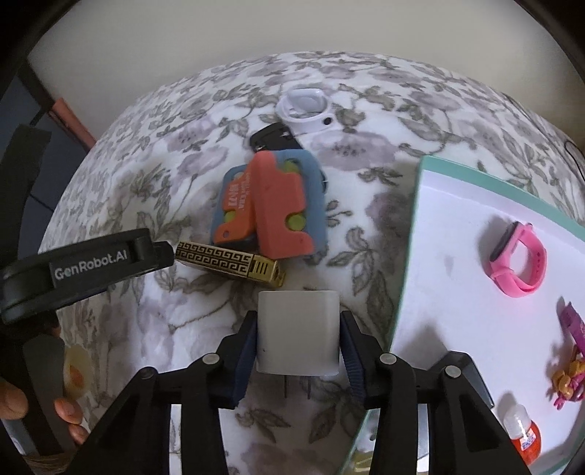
how far past the surface at (244, 369) is the surface at (142, 211), depth-wise
I need it in centimeters. Answer in a sentence. The range offset of the surface at (142, 211) beyond the surface at (244, 369) is 12.8cm.
What depth would a depth sensor at the camera report for the surface at (305, 214)? I need it in centimeters. Answer in a sentence. From the viewpoint of this photo, the surface at (305, 214) is 13.5cm away.
As seen in the photo, which lies farther from the camera: the surface at (140, 176) or the white block located at (297, 329)? Answer in a sentence. Out of the surface at (140, 176) and the white block located at (297, 329), the one further from the camera is the surface at (140, 176).
Which is closer to the camera if you compare the surface at (456, 355) and the surface at (170, 124)? Answer in a sentence. In this photo, of the surface at (456, 355) and the surface at (170, 124), the one closer to the camera is the surface at (456, 355).
